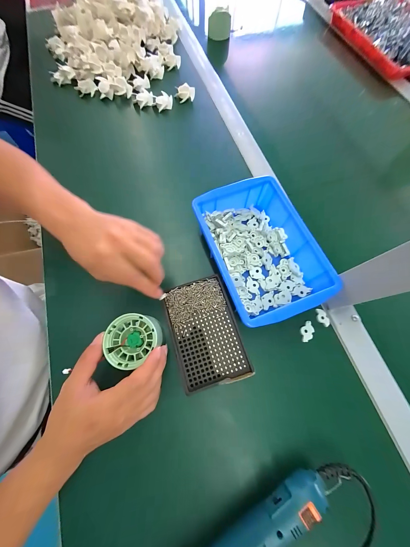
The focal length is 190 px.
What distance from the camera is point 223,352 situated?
0.848 ft

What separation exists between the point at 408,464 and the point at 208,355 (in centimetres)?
27.2

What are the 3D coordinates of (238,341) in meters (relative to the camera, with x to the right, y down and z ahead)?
(0.046, 0.093, 0.263)

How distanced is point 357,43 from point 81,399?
37.05 inches

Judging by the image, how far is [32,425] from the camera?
0.862ft

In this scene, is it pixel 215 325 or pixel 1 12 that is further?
pixel 1 12

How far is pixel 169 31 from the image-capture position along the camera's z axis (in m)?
0.524

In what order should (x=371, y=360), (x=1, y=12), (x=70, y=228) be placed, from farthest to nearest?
(x=1, y=12) → (x=371, y=360) → (x=70, y=228)

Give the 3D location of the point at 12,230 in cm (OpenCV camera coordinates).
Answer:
(-102.4, -22.7, 102.1)

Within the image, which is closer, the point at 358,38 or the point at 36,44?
the point at 358,38

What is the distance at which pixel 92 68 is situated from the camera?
46.0 centimetres

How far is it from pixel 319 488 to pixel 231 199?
1.199 feet

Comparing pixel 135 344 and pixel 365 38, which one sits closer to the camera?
pixel 135 344

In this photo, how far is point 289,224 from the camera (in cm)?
29.5

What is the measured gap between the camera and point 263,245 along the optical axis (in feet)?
1.013

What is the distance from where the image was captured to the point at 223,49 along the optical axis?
58.3cm

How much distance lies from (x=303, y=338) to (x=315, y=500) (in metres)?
0.161

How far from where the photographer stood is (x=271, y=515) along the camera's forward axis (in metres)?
0.194

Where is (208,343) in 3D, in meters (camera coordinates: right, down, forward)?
(0.005, 0.096, 0.262)

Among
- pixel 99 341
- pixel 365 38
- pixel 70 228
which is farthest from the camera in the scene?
pixel 365 38

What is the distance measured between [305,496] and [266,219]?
346 millimetres

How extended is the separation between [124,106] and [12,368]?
0.571 m

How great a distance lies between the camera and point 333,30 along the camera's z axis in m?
0.543
